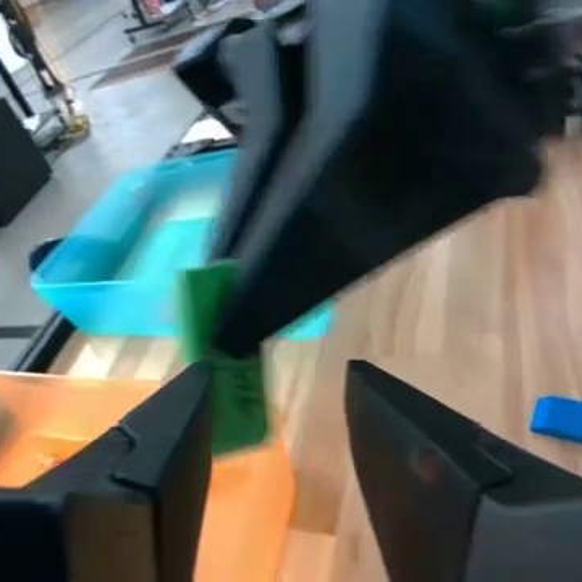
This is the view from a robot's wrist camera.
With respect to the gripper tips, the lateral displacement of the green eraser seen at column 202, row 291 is 1.9 cm to the left.
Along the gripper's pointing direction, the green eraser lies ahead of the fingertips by 1.1 cm.
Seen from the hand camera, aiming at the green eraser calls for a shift up.
